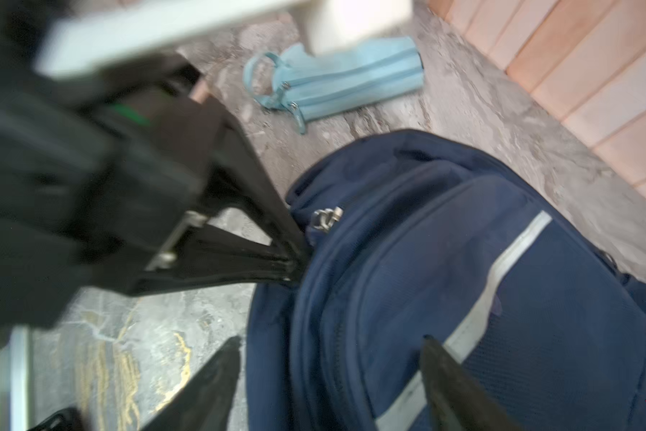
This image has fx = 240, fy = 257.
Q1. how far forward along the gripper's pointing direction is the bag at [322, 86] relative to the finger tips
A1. Around 29.2 centimeters to go.

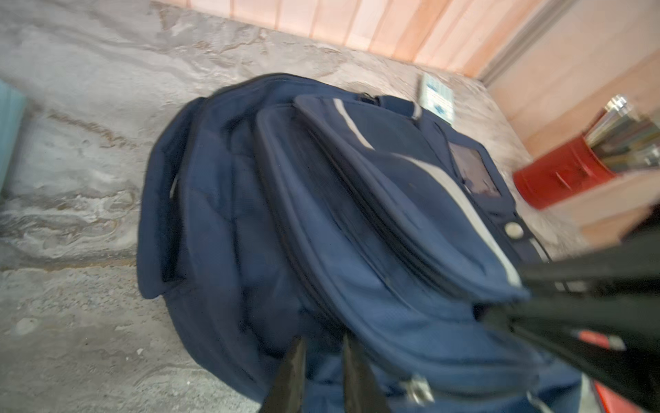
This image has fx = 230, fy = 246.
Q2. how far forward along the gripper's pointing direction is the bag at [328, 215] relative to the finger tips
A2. Around 4.0 centimeters to go.

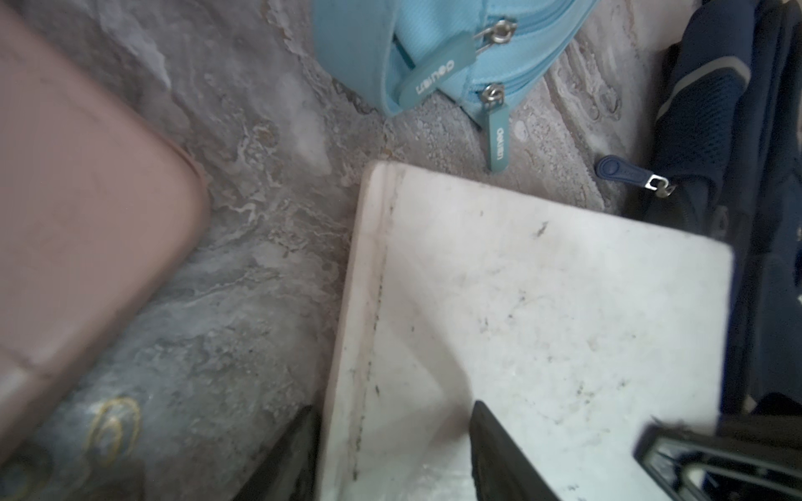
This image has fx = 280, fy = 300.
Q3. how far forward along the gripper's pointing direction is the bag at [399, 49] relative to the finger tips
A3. Around 6.1 centimeters to go.

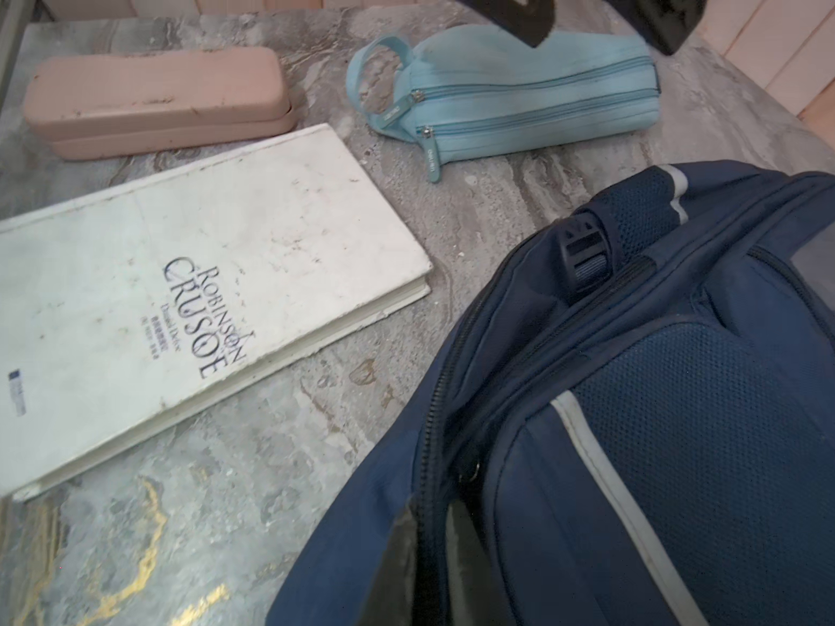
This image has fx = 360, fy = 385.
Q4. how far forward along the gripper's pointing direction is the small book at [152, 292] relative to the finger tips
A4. Around 11.8 centimeters to go.

